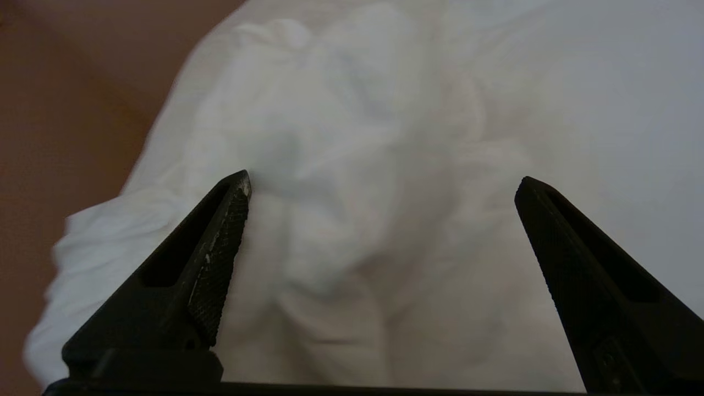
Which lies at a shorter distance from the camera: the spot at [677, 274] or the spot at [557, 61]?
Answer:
The spot at [677, 274].
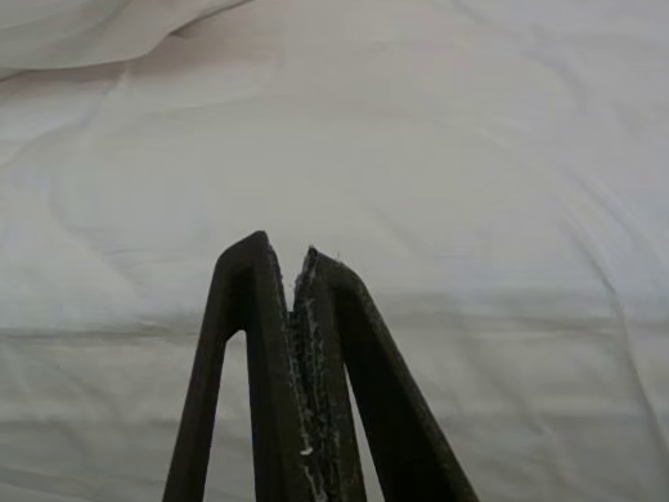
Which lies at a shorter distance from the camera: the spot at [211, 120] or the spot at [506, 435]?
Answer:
The spot at [506, 435].
